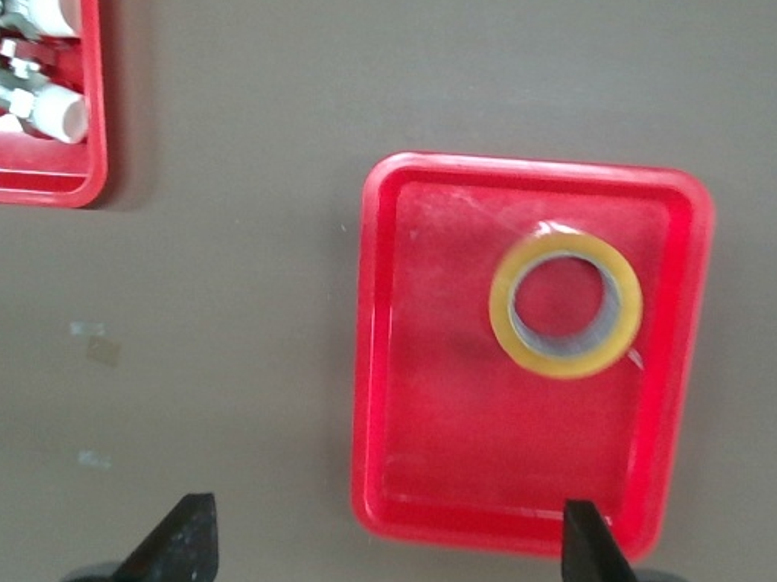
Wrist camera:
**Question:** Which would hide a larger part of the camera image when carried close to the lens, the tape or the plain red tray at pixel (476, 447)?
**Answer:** the plain red tray

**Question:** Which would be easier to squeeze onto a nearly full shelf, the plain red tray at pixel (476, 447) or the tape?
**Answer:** the tape

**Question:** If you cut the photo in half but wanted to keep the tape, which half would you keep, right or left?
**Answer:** right

